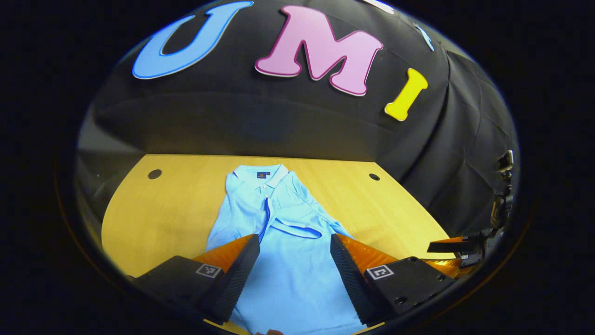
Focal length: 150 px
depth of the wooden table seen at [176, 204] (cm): 24.9
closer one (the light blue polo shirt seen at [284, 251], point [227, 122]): light blue polo shirt seen at [284, 251]
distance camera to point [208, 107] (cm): 31.1
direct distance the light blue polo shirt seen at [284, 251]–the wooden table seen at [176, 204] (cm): 26.2
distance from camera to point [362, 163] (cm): 63.4
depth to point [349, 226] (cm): 31.1
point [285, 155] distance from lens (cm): 52.7
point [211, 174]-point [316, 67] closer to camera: point [316, 67]
